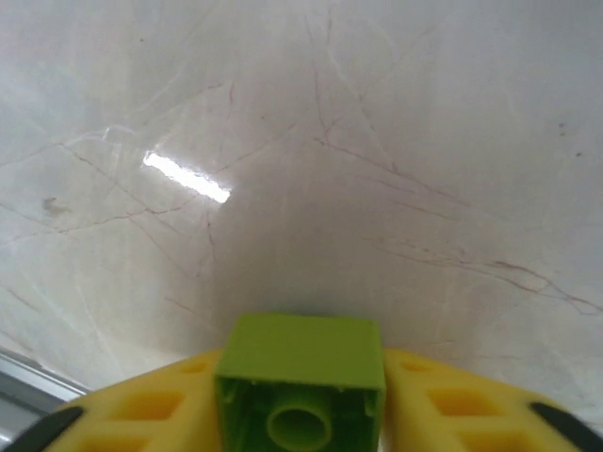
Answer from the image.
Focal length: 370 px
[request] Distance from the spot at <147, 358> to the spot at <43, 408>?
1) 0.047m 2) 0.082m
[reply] 1
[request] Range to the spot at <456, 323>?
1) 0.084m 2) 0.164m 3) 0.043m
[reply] 1
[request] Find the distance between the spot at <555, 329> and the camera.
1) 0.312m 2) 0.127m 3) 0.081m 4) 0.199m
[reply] 3
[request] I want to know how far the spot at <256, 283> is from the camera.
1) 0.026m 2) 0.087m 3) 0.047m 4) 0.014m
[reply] 2
